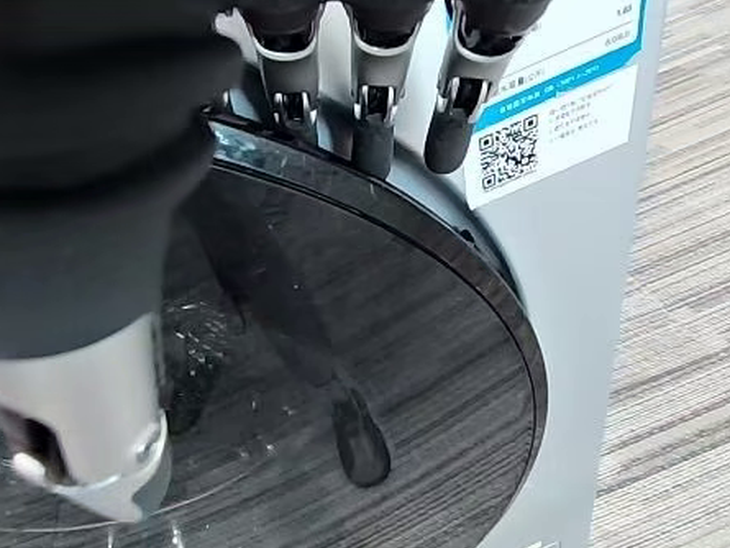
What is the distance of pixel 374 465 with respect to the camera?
231 mm

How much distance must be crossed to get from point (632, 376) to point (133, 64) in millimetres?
693

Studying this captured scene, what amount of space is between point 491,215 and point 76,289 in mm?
151

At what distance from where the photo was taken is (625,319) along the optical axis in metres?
0.699

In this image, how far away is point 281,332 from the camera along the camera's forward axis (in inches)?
6.67

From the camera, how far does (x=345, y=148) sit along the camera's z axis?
6.62 inches

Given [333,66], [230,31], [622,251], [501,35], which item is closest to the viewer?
[501,35]

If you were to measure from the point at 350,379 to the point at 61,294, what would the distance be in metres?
0.140

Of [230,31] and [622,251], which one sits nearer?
[230,31]

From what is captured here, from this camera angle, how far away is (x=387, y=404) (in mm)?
207

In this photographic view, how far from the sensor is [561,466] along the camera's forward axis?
0.334m

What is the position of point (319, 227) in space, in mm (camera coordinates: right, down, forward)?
(-13, -14, 147)

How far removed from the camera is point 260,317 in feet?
0.536

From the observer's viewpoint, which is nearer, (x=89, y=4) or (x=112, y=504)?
(x=89, y=4)

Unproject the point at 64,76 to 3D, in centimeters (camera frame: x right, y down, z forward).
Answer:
(-2.8, -1.8, 4.6)

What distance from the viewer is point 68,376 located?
0.073m

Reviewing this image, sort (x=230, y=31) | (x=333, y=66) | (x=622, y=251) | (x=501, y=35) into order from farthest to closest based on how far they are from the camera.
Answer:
(x=622, y=251), (x=333, y=66), (x=230, y=31), (x=501, y=35)

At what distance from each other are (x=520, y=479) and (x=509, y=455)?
28mm

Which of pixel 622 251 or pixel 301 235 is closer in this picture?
pixel 301 235

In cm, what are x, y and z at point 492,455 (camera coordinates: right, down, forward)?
(6.0, 8.6, 24.7)

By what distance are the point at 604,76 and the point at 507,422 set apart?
0.474 feet

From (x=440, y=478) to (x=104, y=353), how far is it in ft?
0.685

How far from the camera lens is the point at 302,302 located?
0.536 ft
